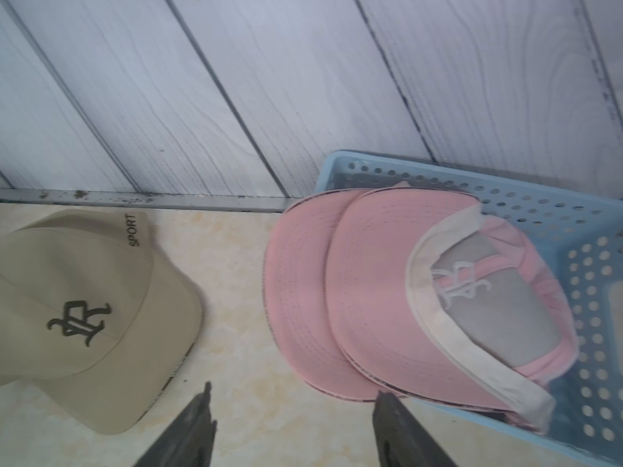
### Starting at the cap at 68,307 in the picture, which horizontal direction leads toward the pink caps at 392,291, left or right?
Right

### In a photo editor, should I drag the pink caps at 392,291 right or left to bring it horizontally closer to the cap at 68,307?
Left

